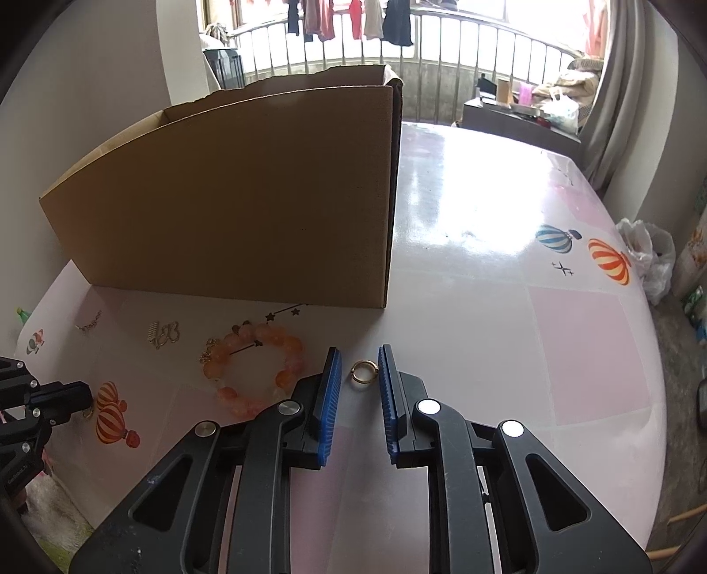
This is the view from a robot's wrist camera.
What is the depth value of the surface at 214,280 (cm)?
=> 16.2 centimeters.
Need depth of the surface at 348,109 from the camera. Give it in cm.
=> 7.5 centimeters.
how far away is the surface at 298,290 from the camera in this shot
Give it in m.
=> 0.162 meters.
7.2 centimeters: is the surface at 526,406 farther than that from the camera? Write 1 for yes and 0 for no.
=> 1
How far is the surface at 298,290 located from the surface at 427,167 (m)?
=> 0.236 meters.
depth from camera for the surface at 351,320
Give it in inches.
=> 6.5 inches.
